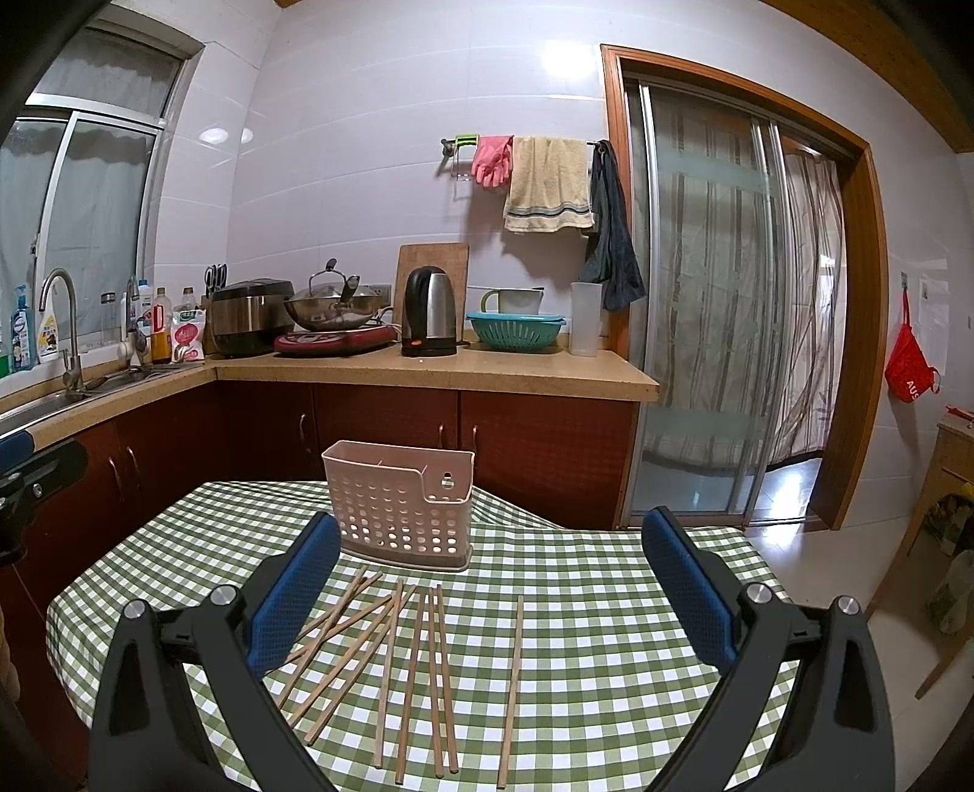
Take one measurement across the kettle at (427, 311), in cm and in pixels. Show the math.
Physical size ≈ 13.3 cm
Endpoints: (403, 311), (455, 311)
Size in pixels = 455 - 403 = 52 px
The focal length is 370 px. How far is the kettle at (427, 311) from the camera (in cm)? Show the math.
Depth = focal length * physical size / size in pixels = 370 * 13.3 / 52 = 94.6 cm
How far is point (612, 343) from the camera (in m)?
1.214
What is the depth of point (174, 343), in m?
0.921
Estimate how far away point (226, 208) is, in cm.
126.2
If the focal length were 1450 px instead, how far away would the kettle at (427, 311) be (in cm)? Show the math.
Depth = focal length * physical size / size in pixels = 1450 * 13.3 / 52 = 370.9 cm
